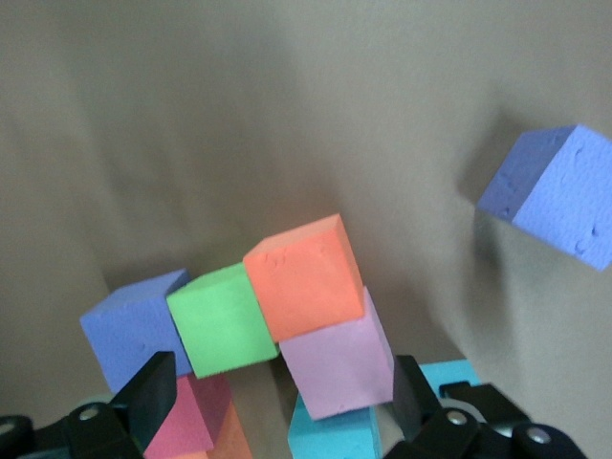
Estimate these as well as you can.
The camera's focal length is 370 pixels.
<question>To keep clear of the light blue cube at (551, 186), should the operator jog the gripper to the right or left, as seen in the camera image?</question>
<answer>Left</answer>
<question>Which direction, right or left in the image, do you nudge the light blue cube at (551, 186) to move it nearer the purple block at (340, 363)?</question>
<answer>Left</answer>
